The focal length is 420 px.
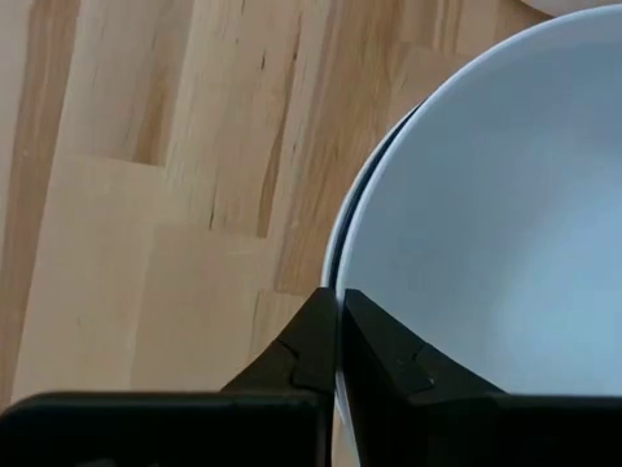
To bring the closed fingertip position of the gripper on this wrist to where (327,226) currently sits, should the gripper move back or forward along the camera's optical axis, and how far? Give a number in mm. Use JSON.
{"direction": "forward", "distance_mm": 72}

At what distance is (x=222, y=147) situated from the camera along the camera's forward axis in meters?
0.175

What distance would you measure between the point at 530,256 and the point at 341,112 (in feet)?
0.317

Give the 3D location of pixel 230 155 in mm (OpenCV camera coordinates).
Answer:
(-34, -33, 175)

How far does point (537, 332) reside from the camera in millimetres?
131

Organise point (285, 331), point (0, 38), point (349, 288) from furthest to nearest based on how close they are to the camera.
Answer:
point (0, 38) → point (349, 288) → point (285, 331)

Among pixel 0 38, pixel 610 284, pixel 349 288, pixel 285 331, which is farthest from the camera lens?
pixel 0 38

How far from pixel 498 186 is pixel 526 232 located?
18mm

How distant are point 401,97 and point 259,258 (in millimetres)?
94

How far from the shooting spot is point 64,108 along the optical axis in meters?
0.166

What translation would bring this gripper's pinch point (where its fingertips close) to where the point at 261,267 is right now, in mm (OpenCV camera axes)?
(-30, -5, 68)

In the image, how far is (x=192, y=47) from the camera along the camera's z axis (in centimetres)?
17.3

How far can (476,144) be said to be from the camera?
113mm

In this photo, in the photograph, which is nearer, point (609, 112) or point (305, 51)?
point (609, 112)

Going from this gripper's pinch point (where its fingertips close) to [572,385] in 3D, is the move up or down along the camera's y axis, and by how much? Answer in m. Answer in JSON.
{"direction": "down", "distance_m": 0.029}

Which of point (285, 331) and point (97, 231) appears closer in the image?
point (285, 331)

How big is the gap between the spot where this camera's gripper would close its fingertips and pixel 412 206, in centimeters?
3.3

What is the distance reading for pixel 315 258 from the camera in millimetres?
181

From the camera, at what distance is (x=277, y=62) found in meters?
0.178

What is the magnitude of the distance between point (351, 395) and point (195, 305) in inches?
4.03

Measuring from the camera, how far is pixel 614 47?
0.108 metres

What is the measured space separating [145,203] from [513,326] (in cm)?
14.3

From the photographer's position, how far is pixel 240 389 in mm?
60

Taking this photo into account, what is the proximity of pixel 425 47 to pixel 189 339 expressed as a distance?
163mm

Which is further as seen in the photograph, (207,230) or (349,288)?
(207,230)

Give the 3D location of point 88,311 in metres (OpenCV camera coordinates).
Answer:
(-0.090, 0.032, 0.168)

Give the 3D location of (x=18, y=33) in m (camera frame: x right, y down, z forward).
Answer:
(-0.116, -0.080, 0.164)
